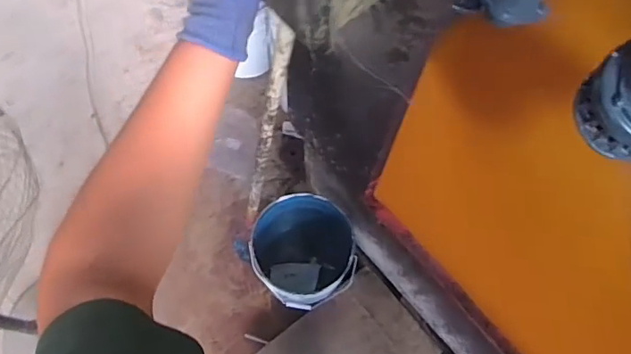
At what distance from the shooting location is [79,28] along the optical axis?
208.5cm

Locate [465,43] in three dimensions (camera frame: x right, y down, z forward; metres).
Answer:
(0.503, -0.448, 1.807)

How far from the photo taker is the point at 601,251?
5.385 ft

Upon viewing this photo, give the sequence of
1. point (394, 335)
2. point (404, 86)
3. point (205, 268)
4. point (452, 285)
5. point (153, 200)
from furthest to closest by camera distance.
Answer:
point (205, 268) → point (394, 335) → point (452, 285) → point (404, 86) → point (153, 200)

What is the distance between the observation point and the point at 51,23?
208.7 centimetres

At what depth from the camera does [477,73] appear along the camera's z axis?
189.2 centimetres

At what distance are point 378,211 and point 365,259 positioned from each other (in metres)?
0.460

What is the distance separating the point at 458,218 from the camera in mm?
2091

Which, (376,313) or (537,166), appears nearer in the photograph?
(376,313)

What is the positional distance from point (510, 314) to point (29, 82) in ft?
6.821

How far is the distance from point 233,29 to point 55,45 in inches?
76.54

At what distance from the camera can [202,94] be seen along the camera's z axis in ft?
1.444

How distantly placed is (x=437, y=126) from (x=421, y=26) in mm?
1436

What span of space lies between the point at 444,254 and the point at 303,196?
2.941ft

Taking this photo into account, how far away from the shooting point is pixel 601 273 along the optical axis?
165.2 cm

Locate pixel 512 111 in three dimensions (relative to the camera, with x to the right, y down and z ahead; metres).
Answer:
(0.690, -0.224, 1.869)

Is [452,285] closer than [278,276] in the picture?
Yes

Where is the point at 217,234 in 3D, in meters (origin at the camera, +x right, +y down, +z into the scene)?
(-0.347, 0.203, 1.764)

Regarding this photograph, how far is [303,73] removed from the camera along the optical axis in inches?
45.36

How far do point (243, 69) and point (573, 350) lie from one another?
4.863ft

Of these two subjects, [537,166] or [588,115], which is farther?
[537,166]

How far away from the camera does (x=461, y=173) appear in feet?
6.748

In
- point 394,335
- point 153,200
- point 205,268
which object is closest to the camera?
point 153,200
